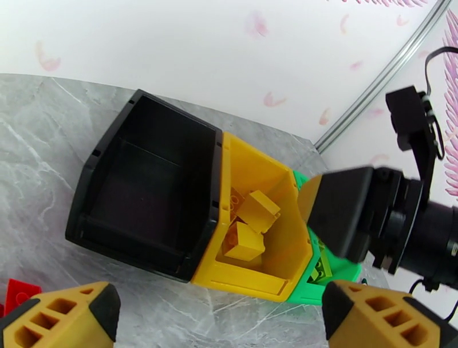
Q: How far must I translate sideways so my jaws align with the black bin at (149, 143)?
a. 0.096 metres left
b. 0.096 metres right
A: a
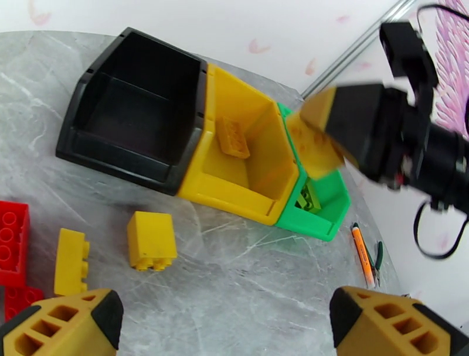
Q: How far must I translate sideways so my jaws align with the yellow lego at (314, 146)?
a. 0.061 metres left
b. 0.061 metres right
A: b
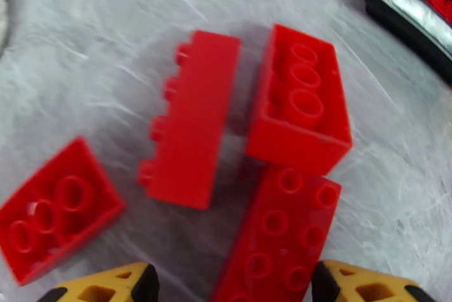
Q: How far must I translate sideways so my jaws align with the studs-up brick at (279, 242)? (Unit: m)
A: 0.013 metres right.
